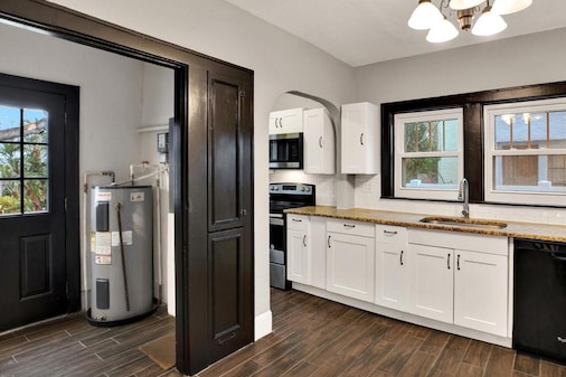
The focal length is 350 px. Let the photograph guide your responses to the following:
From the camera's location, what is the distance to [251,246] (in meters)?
2.94

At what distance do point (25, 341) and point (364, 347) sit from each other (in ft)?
9.09

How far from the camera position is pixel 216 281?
2689 mm

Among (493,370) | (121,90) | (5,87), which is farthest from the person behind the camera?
(121,90)

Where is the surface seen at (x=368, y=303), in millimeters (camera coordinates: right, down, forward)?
(868, 1157, 3536)

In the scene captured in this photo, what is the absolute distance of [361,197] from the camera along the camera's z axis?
4.22 metres

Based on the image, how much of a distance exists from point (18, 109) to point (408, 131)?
3833 millimetres

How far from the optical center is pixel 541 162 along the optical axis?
3.08m

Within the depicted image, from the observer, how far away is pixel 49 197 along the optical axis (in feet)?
11.3

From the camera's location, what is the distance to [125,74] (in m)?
3.93

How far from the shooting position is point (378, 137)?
13.2 feet

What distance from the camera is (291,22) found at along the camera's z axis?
300cm

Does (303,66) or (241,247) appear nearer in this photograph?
(241,247)

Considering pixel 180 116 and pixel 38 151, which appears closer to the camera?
pixel 180 116

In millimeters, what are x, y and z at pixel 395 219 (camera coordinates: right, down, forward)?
(1080, 298, 3308)

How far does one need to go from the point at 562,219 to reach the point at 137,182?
13.6ft

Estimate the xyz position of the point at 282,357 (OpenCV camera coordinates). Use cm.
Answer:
(0, 128, 274)

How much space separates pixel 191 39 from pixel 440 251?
8.52 feet

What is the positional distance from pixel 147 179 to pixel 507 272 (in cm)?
352

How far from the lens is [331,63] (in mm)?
3800

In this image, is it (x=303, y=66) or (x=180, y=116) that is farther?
(x=303, y=66)

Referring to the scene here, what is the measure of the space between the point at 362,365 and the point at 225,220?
4.82ft

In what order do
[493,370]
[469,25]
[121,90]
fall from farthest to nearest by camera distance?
[121,90] > [493,370] > [469,25]
